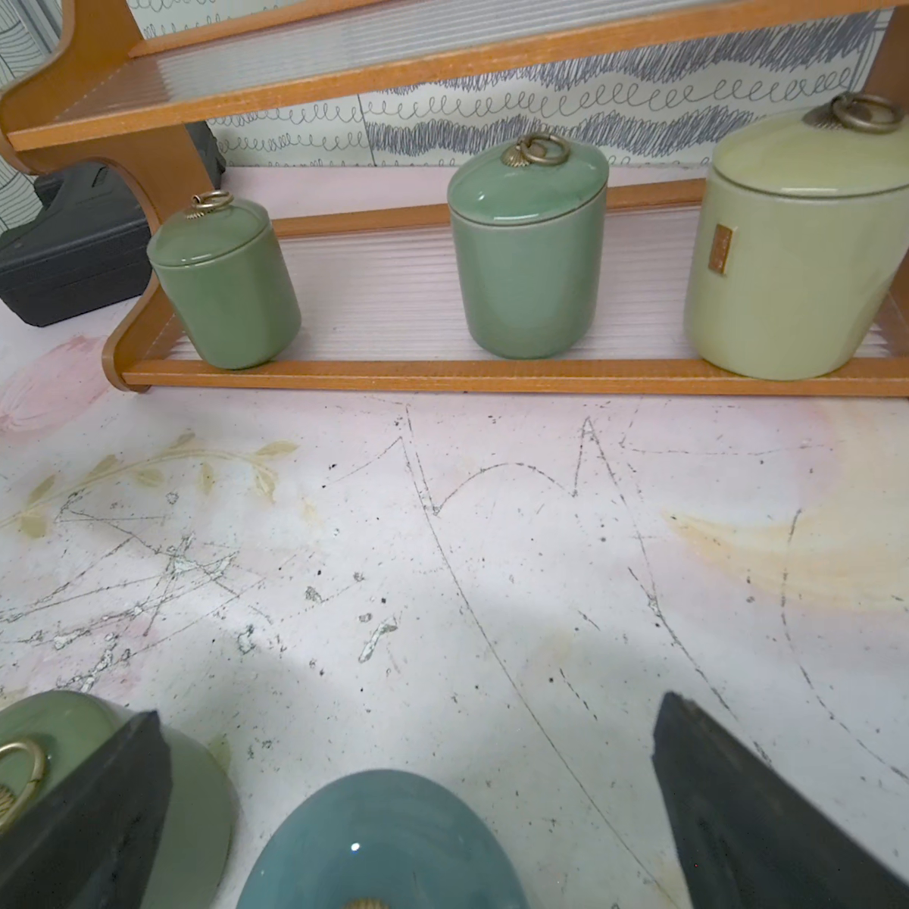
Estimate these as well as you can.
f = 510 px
Looking down the gripper's axis, the fingertips are behind the green canister seen at column 529, row 194 by 19.9 cm.
Looking down the gripper's axis, the fingertips are behind the small brown tag seen at column 720, row 232 by 17.6 cm.
Looking down the gripper's axis, the fingertips are behind the pale yellow canister seen at column 821, row 181 by 15.1 cm.
